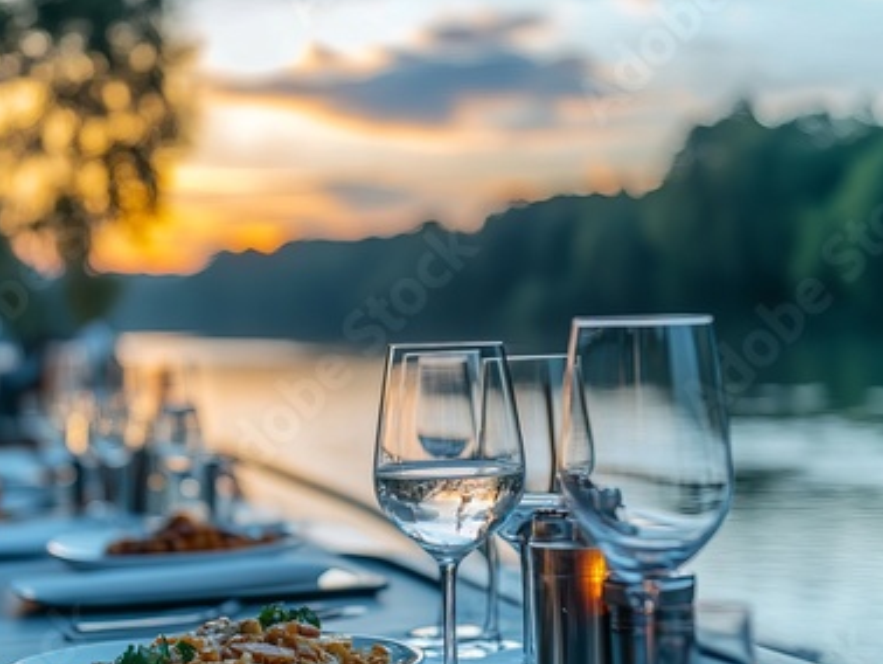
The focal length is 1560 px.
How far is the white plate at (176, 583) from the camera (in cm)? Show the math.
Opposite edges: (13, 592), (370, 571)
Physical size ≈ 38.0 cm
Size in the image = √((370 - 13)² + (592 - 571)²) = 358 px
Depth = focal length · physical size / size in the image = 1560 · 38.0 / 358 = 165.6 cm
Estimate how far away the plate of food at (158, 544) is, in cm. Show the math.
Opposite edges: (46, 549), (283, 531)
Physical size ≈ 28.5 cm
Size in the image = √((283 - 46)² + (549 - 531)²) = 238 px
Depth = focal length · physical size / size in the image = 1560 · 28.5 / 238 = 186.8 cm
